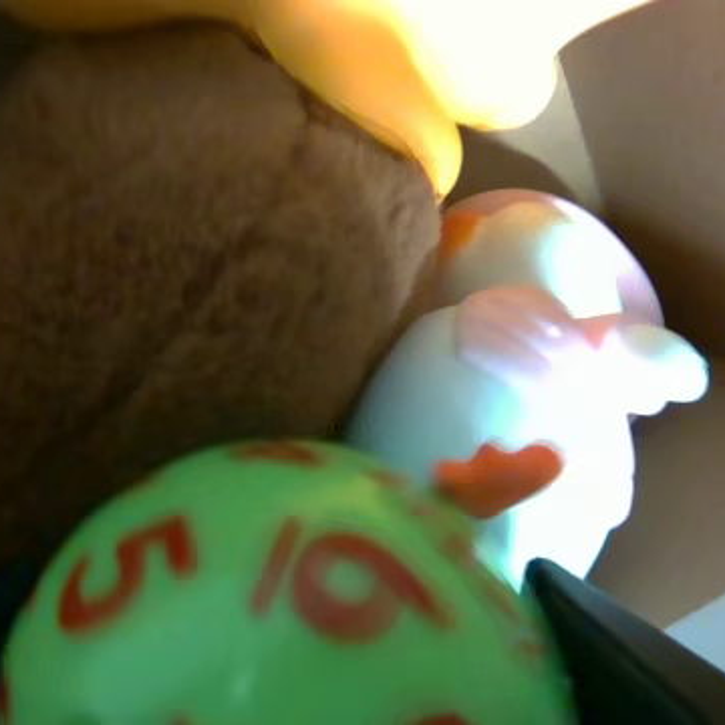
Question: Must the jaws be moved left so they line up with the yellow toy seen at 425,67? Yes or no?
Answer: no

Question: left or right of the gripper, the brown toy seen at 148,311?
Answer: left

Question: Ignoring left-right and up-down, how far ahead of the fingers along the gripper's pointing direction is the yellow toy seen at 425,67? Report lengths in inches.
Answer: 2

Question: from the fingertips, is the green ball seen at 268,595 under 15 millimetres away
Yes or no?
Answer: no

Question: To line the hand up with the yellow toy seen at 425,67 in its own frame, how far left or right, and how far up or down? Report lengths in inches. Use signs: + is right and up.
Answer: 1, 3

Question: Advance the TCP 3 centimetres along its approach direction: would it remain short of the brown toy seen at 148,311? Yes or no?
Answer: no

